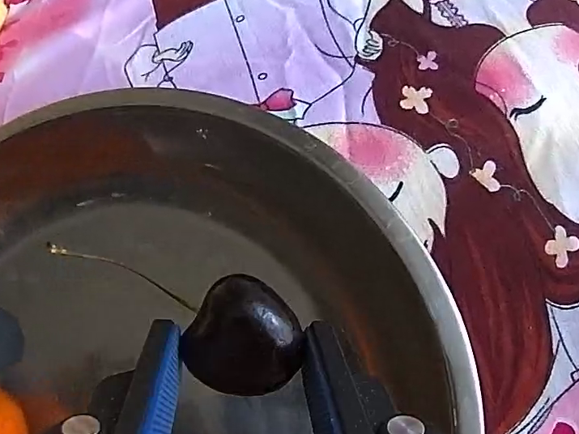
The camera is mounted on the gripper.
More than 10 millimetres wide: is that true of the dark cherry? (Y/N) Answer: Y.
